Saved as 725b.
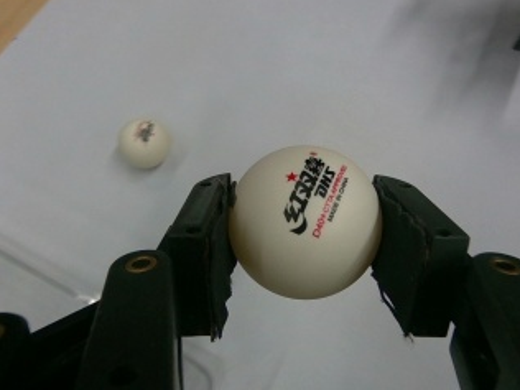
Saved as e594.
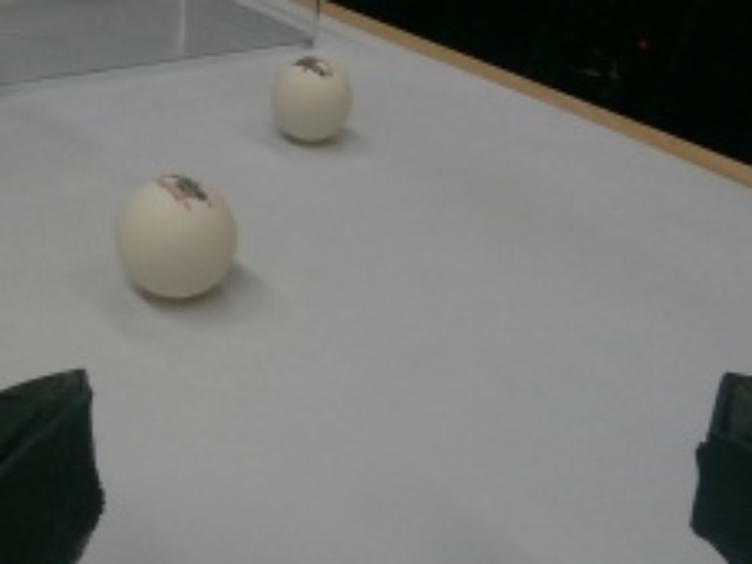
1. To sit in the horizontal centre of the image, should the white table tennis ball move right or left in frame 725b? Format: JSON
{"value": "right"}
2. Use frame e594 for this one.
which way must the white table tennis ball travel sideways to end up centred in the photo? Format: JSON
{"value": "right"}
